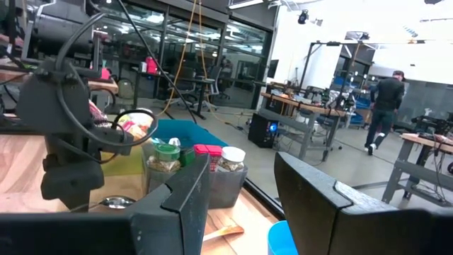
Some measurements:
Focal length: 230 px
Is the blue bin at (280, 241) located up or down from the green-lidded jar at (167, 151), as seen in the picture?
down

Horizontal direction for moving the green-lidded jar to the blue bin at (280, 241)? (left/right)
right

